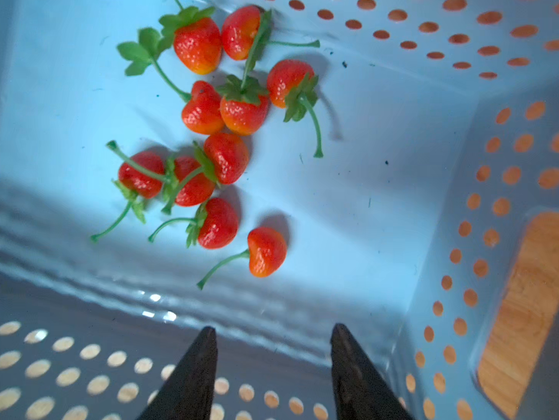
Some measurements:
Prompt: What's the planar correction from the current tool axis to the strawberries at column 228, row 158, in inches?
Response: It's 1.1 in left and 1.6 in up in the gripper's frame.

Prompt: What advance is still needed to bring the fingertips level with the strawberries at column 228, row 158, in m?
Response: 0.071 m from the fingertips.

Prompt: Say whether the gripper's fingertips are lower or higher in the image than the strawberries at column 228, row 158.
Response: In the image, the gripper's fingertips appear lower than the strawberries at column 228, row 158.

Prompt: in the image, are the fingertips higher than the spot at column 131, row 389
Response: Yes.

